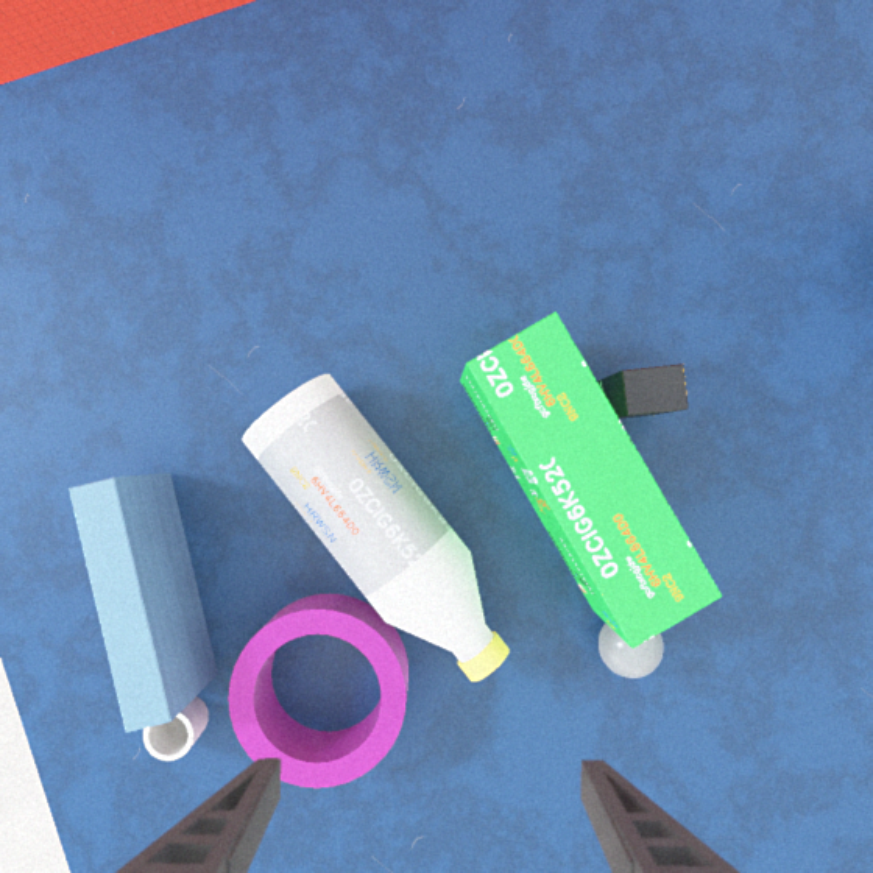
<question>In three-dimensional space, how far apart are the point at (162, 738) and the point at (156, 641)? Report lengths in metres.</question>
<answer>roughly 0.103 m</answer>
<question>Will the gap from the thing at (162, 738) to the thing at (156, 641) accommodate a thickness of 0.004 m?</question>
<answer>yes</answer>
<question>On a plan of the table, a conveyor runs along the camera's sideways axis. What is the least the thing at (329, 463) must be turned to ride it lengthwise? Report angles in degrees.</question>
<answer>roughly 52°</answer>
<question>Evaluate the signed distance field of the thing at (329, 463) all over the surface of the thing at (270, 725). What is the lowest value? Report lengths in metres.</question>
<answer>roughly 0.006 m</answer>
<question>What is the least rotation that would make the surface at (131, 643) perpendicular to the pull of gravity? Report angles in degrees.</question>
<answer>roughly 0°</answer>
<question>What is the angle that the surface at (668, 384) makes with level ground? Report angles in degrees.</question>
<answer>roughly 0°</answer>
